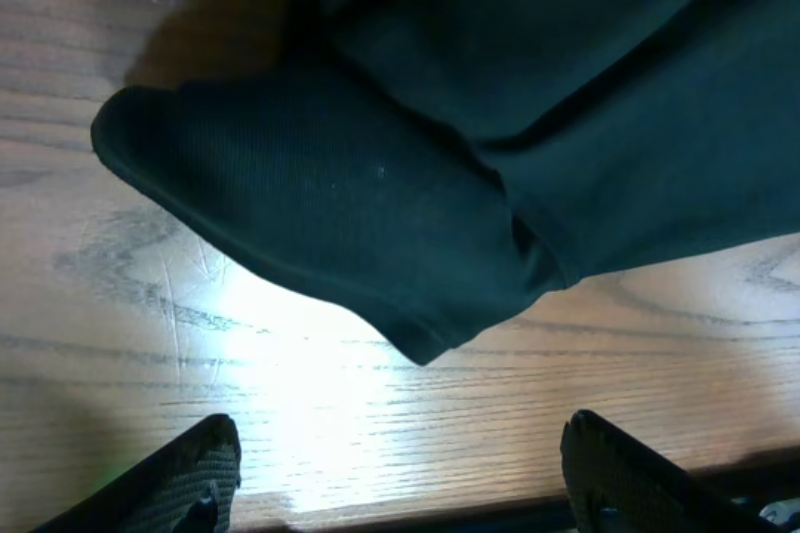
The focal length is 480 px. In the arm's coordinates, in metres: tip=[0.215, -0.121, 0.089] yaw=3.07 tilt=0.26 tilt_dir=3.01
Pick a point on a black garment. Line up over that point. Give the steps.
Black garment: pixel (535, 142)
Spot straight below the gripper: (344, 278)
Gap right in the picture ≈ 0.070 m
Gap up in the picture ≈ 0.037 m
Picture right, in the arm's axes = (cos(yaw), sin(yaw)) = (cos(3.07), sin(3.07)) = (-0.997, 0.072)
Picture up, in the arm's axes = (-sin(yaw), cos(yaw)) = (-0.072, -0.997)
Move = gap right × picture right + gap up × picture up = 0.070 × (-0.997, 0.072) + 0.037 × (-0.072, -0.997) = (-0.072, -0.032) m
Target = tip + move = (0.215, -0.121) + (-0.072, -0.032) = (0.143, -0.153) m
Length of the move = √((-0.072)² + (-0.032)²) = 0.079 m
Lined up before the move (within 0.02 m)? 0.079 ≥ 0.02, so no
